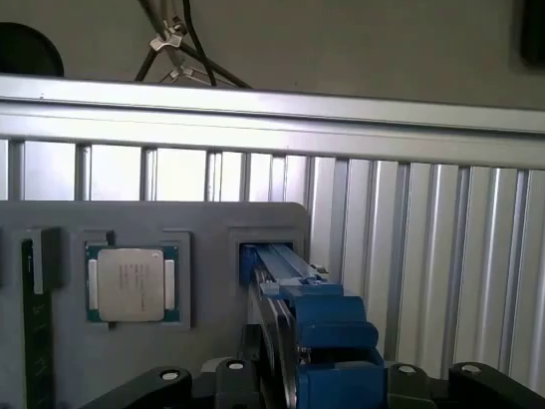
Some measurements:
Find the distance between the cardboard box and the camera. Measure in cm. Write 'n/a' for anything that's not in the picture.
n/a
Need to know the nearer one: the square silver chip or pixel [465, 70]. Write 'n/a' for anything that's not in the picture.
The square silver chip is the nearer one.
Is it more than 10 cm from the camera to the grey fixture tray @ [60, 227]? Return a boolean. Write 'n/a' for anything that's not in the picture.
True
